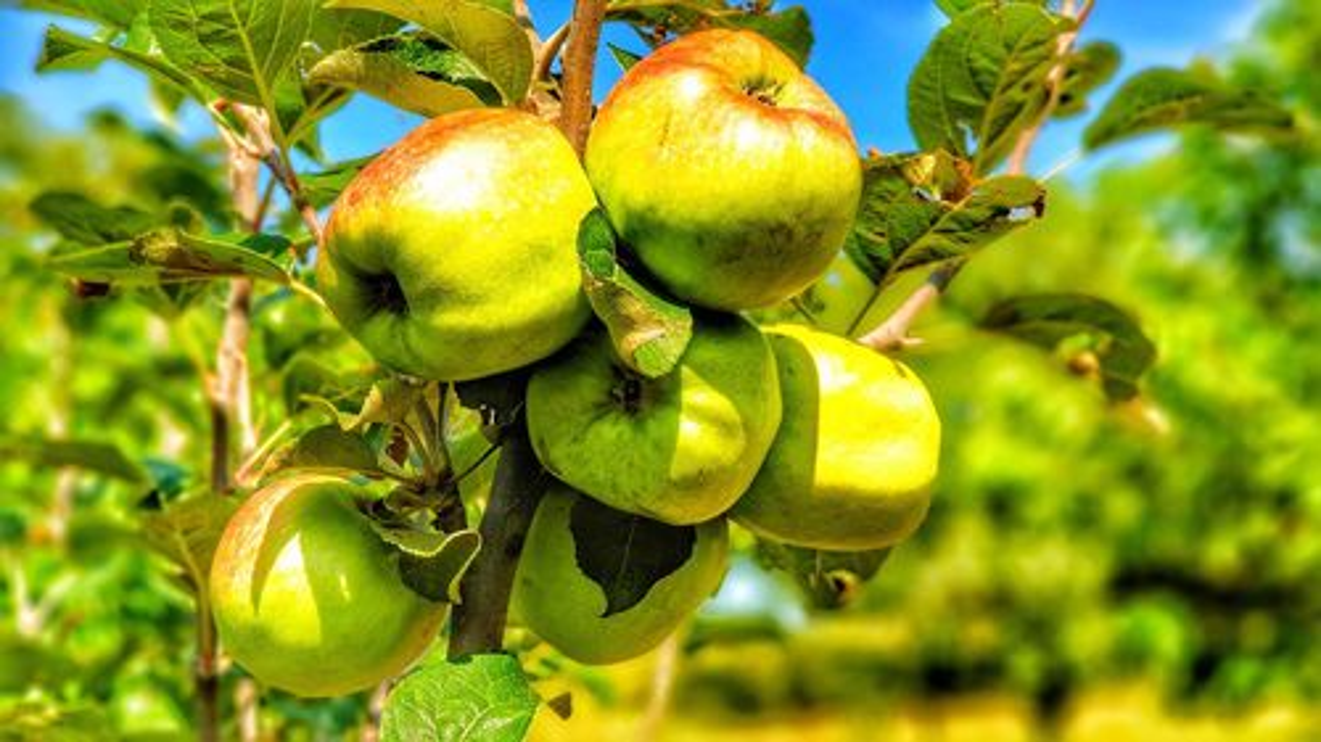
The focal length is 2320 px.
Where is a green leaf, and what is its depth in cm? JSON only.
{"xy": [170, 257], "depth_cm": 73.4}
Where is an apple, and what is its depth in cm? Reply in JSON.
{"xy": [725, 170], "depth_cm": 62.5}
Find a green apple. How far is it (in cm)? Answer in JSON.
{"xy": [461, 246], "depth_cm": 62.9}
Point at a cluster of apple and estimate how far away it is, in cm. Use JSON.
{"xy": [601, 423], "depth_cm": 63.7}
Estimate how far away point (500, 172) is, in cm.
62.5
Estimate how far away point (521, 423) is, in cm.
67.0
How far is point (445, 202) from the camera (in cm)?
62.8
